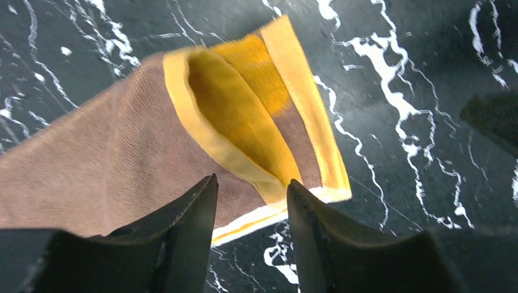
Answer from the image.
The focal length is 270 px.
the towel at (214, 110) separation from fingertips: 2 in
